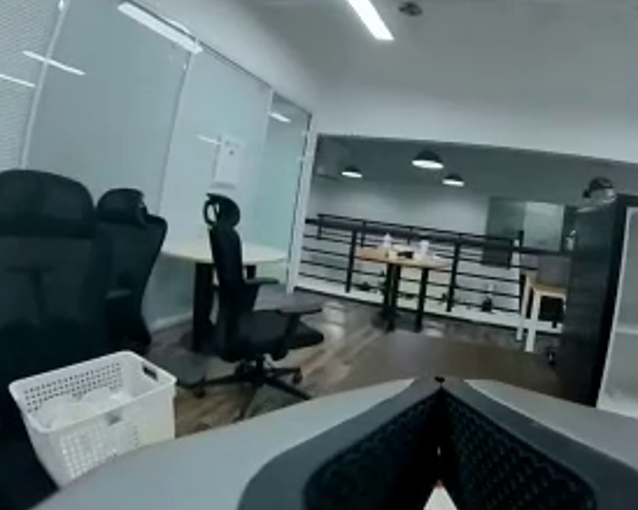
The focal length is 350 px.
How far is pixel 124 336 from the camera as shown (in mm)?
1610

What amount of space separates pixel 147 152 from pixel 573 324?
114.99 inches

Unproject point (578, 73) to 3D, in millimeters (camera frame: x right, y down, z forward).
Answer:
(2772, -2022, 2832)

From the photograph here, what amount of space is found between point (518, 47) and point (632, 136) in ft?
5.579

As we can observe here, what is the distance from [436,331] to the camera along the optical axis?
11.622 feet

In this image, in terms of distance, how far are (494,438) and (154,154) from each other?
3.084 m

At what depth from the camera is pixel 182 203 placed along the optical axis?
3.068 meters

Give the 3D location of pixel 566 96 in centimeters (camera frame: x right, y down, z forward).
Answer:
(264.9, -174.8, 295.1)

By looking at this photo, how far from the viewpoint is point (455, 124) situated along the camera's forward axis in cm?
365.2

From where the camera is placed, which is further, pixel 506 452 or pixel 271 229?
pixel 271 229

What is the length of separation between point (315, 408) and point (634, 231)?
0.891m

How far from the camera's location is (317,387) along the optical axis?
232.6cm

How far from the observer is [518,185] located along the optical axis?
13.380 feet

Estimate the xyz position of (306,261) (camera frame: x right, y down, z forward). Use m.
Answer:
(-0.179, 0.098, 4.982)

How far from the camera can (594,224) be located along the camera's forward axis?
600 mm

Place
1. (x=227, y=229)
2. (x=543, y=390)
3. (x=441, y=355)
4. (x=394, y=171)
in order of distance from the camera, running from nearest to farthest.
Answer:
(x=543, y=390), (x=441, y=355), (x=227, y=229), (x=394, y=171)

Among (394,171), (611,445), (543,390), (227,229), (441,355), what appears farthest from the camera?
(394,171)

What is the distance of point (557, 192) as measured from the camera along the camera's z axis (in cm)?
381.0

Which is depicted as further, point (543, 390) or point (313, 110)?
point (313, 110)

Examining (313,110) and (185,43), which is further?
(313,110)

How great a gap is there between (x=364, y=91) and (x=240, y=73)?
163.1 centimetres

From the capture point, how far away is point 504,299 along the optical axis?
400.2cm

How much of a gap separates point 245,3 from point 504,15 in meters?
2.780
